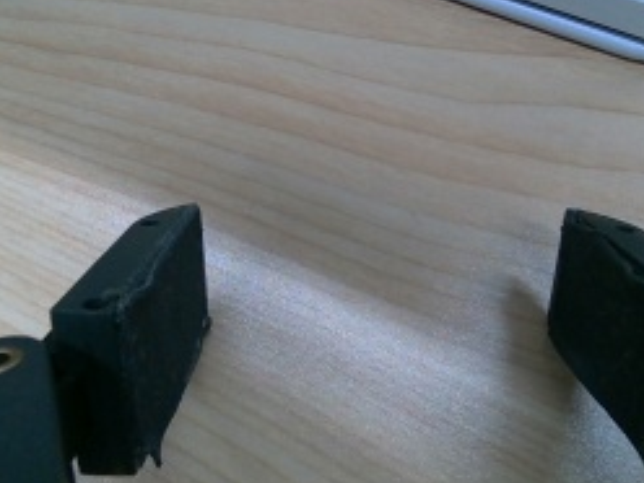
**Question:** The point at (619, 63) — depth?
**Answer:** approximately 13.5 cm

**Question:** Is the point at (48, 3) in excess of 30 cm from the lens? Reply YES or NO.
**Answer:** NO

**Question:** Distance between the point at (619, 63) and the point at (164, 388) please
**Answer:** approximately 12.7 cm

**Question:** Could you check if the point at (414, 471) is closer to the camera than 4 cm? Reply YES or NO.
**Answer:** NO

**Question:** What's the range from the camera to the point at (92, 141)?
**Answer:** approximately 12.6 cm

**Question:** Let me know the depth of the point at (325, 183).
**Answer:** approximately 12.0 cm

